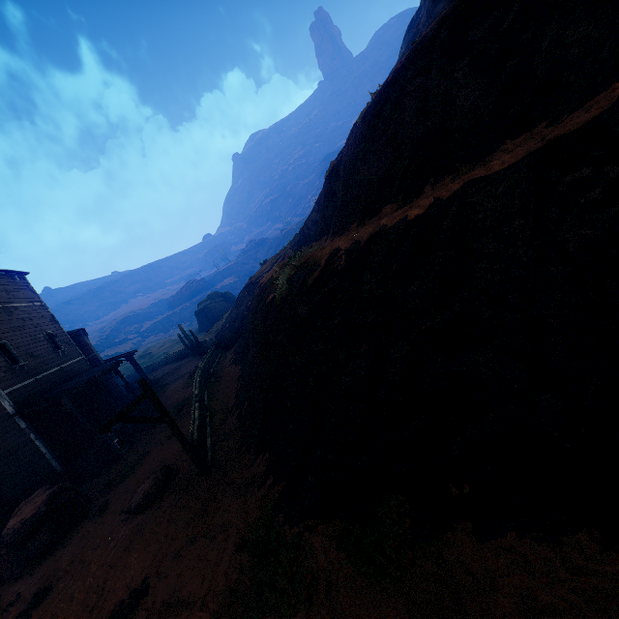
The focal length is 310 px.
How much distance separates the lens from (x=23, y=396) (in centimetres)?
1354

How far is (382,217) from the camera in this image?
23.5 feet

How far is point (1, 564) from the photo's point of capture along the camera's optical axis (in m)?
8.89

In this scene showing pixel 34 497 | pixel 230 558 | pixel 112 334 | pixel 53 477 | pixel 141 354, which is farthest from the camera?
pixel 112 334

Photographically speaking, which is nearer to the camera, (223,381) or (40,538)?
(40,538)

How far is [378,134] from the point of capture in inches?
303

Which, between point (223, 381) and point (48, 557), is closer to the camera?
point (48, 557)

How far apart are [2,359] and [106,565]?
11.8 metres

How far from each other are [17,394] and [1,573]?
22.6 feet

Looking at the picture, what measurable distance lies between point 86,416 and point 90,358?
8864 millimetres

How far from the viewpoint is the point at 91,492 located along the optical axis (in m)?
11.8

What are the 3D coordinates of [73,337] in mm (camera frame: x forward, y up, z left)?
(23578, -2100, 18015)

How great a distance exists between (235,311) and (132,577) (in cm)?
2354

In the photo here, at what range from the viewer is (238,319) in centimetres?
2747

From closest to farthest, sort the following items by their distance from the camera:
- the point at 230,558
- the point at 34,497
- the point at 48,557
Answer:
1. the point at 230,558
2. the point at 48,557
3. the point at 34,497

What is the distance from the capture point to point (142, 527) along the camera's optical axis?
7480mm

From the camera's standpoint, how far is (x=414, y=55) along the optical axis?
7137 millimetres

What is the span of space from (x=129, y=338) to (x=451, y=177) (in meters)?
85.2

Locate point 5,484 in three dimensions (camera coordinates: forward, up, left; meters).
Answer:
(12.66, -7.14, 12.45)

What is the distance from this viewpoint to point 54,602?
22.8 ft

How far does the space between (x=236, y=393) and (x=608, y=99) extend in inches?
487

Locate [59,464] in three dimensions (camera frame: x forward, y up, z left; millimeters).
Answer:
(13164, -6603, 10634)

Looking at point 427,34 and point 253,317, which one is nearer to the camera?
point 427,34
